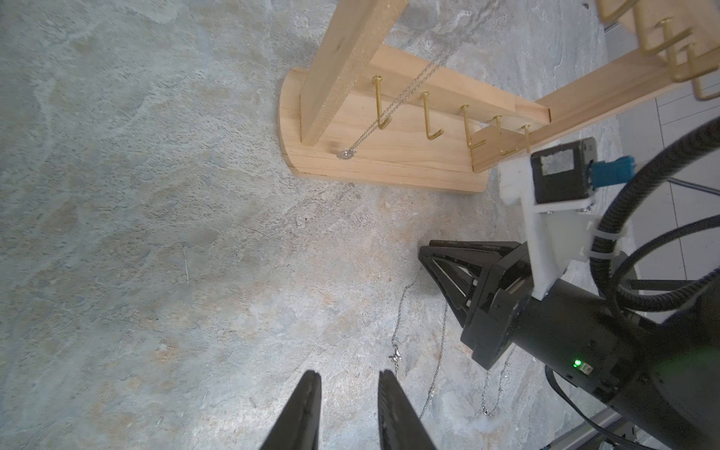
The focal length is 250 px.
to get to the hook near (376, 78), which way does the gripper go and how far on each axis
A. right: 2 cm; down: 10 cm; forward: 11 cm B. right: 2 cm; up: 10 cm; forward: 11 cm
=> B
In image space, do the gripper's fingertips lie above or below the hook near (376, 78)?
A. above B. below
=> B
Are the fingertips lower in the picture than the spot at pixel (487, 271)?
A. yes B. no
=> A
